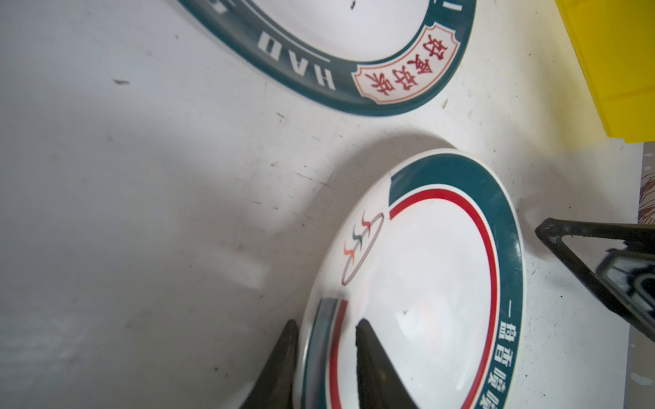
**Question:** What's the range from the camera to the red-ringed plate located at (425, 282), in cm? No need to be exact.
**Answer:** 13 cm

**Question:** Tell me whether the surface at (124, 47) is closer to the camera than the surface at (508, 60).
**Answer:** yes

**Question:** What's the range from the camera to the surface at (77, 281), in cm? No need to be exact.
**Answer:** 6 cm

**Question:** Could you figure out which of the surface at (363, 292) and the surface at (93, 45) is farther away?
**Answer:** the surface at (363, 292)

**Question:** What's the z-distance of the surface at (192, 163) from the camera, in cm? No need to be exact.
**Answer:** 8 cm

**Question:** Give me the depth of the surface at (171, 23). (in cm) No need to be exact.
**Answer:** 7 cm

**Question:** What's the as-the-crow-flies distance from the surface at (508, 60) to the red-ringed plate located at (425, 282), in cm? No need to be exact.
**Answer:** 18 cm

